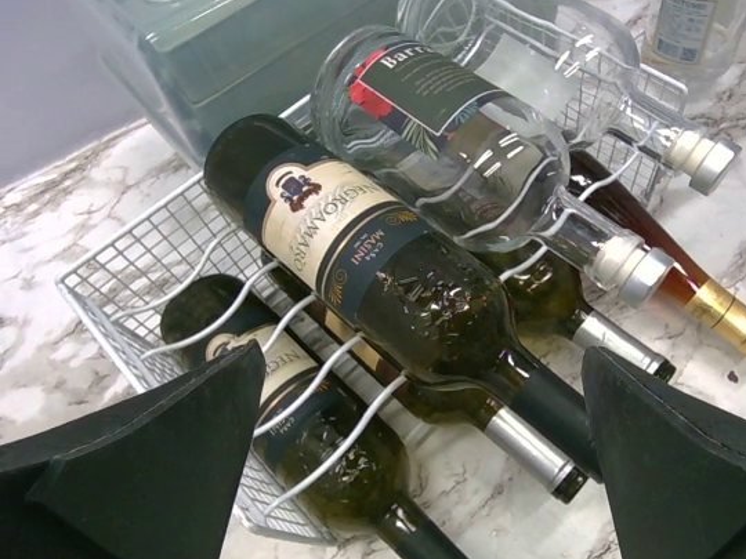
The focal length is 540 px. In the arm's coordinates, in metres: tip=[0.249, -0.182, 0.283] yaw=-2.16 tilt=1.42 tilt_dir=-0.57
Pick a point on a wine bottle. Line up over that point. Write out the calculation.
Wine bottle: pixel (688, 287)
Spot straight below the gripper: (470, 517)
Error right in the picture ≈ 0.167 m
Error up in the picture ≈ 0.149 m
Picture right, in the arm's axes = (cos(yaw), sin(yaw)) = (cos(-2.16), sin(-2.16)) = (-0.556, -0.831)
Picture up, in the arm's axes = (-sin(yaw), cos(yaw)) = (0.831, -0.556)
Move = error right × picture right + error up × picture up = 0.167 × (-0.556, -0.831) + 0.149 × (0.831, -0.556) = (0.031, -0.222) m
Target = tip + move = (0.249, -0.182) + (0.031, -0.222) = (0.280, -0.404) m
Length of the move = √(0.031² + (-0.222)²) = 0.224 m
Lined up before moving (within 0.02 m)? 0.224 ≥ 0.02, so no
